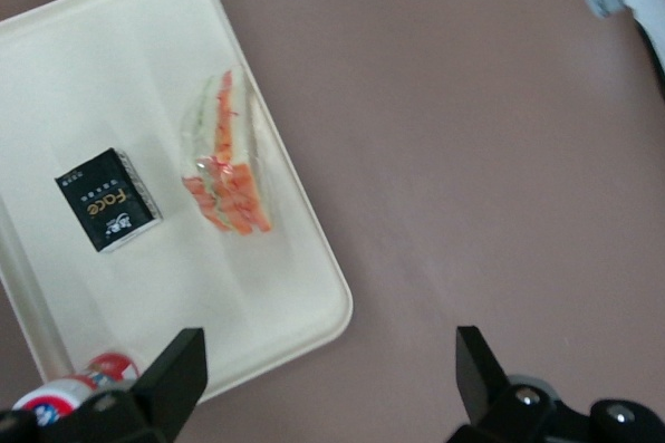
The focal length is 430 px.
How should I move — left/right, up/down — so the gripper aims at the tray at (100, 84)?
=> Left by 23.0 centimetres / up by 11.3 centimetres.
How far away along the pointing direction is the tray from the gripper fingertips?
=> ~24.9 centimetres.
